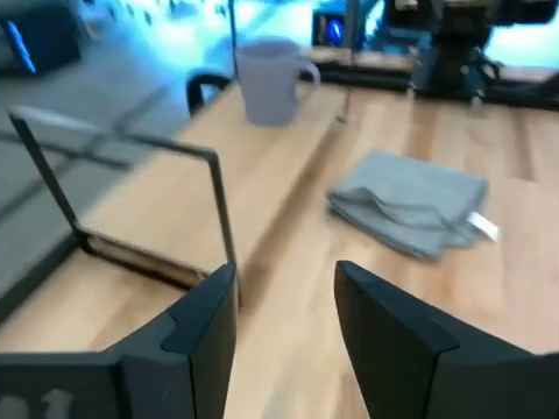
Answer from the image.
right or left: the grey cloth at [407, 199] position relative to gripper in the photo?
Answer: right
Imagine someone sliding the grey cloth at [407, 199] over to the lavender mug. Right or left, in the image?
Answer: left
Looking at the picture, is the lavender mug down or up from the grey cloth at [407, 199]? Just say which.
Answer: up
